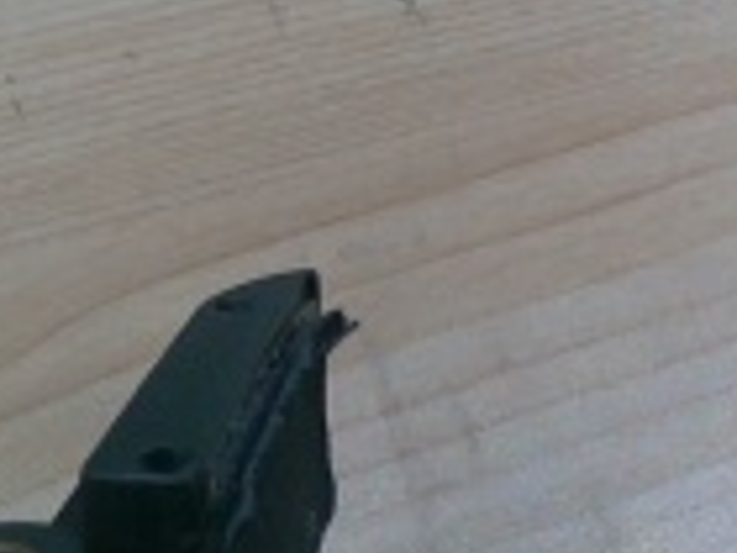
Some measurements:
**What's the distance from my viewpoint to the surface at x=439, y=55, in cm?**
Looking through the camera, the surface at x=439, y=55 is about 18.2 cm away.

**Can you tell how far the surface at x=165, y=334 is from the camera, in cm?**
The distance from the camera to the surface at x=165, y=334 comes out to 16.2 cm.

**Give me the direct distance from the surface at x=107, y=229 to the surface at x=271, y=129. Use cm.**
From the surface at x=107, y=229 to the surface at x=271, y=129 it is 2.9 cm.

